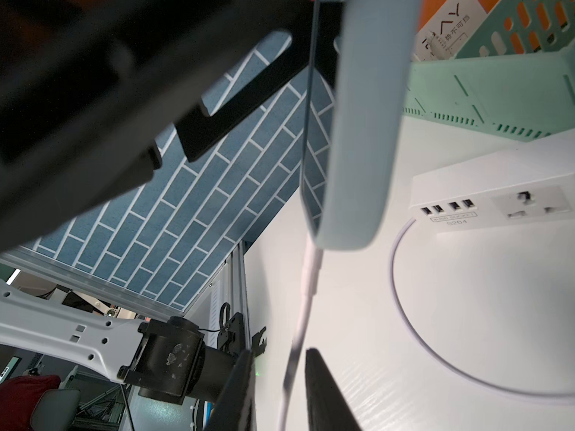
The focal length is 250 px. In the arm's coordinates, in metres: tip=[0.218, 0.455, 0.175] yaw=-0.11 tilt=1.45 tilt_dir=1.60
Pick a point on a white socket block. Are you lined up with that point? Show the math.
White socket block: at (474, 189)
Spot straight below the gripper: below the image
Offset right in the image ≈ 0.098 m
Offset up in the image ≈ 0.112 m
Image right, in the arm's axes = (cos(yaw), sin(yaw)) = (cos(-0.11), sin(-0.11)) = (0.994, -0.110)
Image up, in the arm's axes = (-sin(yaw), cos(yaw)) = (0.110, 0.994)
Move = offset right × image right + offset up × image up = 0.098 × (0.994, -0.110) + 0.112 × (0.110, 0.994) = (0.110, 0.101) m
Target = tip + move = (0.218, 0.455) + (0.110, 0.101) = (0.328, 0.556) m
Distance to move = √(0.110² + 0.101²) = 0.149 m
Lined up (within 0.02 m)? 0.149 ≥ 0.02, so no
